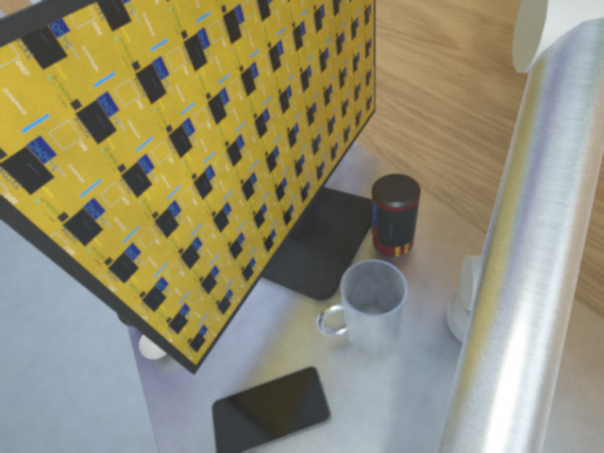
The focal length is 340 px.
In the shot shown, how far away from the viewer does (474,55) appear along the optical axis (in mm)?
603

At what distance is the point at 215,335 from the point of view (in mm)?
411

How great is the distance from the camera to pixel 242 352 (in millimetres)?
481

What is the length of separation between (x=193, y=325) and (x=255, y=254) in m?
0.114

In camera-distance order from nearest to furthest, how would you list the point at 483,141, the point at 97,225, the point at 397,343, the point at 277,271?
the point at 97,225 < the point at 397,343 < the point at 277,271 < the point at 483,141

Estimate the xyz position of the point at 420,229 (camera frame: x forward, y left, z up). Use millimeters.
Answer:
(569, -197, -5)

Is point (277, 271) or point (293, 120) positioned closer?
point (293, 120)

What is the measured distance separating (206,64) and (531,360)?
0.304 metres

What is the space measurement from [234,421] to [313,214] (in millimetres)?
326

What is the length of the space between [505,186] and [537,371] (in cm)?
10.7

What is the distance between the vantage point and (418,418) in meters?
0.395

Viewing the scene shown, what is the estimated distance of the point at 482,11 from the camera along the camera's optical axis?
0.552 metres

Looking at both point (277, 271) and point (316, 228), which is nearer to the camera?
point (277, 271)

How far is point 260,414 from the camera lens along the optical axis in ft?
1.368

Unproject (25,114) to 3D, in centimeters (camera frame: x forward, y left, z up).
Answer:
(18.8, 15.2, 6.1)

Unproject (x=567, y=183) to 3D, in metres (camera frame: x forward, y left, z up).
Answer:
(0.189, -0.147, 0.024)

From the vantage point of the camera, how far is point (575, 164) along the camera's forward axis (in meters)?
0.190

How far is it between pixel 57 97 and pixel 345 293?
13.30 inches

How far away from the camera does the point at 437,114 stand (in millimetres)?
747

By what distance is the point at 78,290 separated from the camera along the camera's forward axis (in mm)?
1660

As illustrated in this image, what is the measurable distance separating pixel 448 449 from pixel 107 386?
1.496m

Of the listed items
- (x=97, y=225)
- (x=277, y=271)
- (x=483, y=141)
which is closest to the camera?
(x=97, y=225)

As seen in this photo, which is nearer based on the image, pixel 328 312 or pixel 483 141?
pixel 328 312
